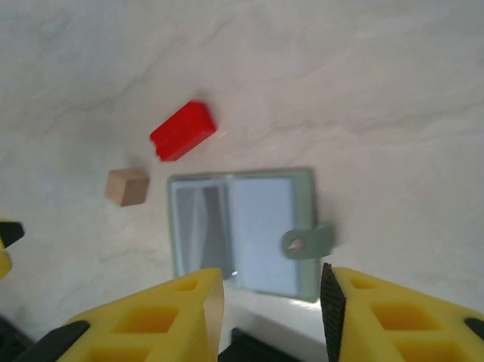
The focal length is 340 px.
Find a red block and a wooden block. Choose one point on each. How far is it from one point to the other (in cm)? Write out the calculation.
Red block: at (191, 124), depth ≈ 29.9 cm
Wooden block: at (128, 185), depth ≈ 33.6 cm
Gap in the image plane ≈ 9.3 cm
Depth gap = 33.6 - 29.9 = 3.7 cm
Total distance = √(gap in the image plane² + depth gap²) = √(9.3² + 3.7²) = 10.0 cm
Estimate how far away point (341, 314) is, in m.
0.070
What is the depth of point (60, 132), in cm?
44.6
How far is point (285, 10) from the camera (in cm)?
27.1
